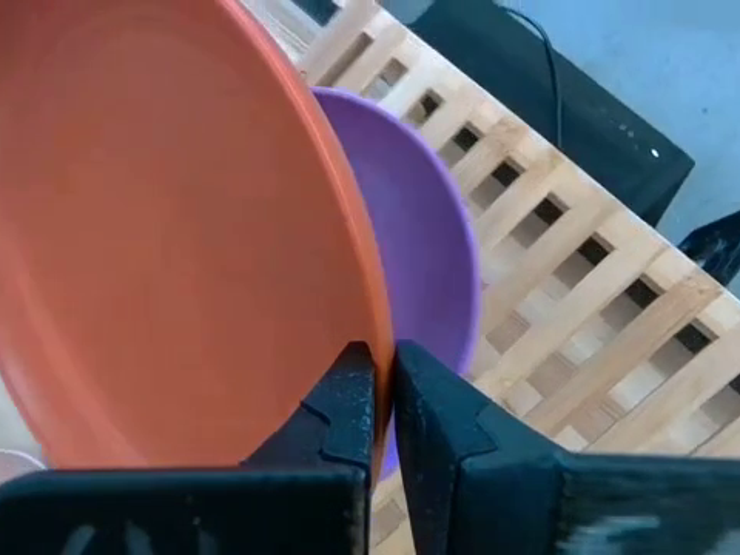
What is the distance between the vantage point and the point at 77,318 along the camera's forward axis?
177mm

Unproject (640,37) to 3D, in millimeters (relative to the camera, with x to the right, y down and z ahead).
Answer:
(611, -545, 1172)

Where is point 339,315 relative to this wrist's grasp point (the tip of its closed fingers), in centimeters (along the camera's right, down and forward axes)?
(-1.0, -1.0, 0.4)

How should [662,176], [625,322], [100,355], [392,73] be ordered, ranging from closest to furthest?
[100,355] < [625,322] < [392,73] < [662,176]

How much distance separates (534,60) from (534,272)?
61.3 cm

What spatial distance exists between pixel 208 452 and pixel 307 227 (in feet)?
0.286

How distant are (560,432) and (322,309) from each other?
16.2 centimetres

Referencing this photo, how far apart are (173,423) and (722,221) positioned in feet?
1.334

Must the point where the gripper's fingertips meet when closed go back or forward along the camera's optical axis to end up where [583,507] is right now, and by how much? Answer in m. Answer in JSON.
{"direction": "back", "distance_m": 0.071}

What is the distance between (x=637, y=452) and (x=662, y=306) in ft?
0.211

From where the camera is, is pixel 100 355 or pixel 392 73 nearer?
pixel 100 355

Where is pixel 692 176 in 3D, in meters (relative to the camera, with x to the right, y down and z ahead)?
(0.700, -0.220, 1.132)

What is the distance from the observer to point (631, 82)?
117.2 centimetres

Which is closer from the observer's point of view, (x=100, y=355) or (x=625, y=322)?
(x=100, y=355)

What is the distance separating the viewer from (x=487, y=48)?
0.757 m

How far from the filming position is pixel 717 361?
218 mm

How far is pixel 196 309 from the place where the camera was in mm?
151

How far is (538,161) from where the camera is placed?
24.3cm

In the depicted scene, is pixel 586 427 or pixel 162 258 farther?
pixel 586 427

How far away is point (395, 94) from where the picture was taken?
0.863 ft

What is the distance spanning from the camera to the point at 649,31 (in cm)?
116.7

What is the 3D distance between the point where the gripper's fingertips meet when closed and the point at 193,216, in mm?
73

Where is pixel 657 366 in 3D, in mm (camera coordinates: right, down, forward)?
(124, 38, 225)

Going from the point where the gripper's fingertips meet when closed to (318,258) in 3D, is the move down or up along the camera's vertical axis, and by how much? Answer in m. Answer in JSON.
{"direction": "up", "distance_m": 0.023}

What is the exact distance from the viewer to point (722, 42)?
1.131 metres

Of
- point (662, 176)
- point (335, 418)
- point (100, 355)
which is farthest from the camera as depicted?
point (662, 176)

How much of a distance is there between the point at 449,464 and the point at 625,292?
7.77 inches
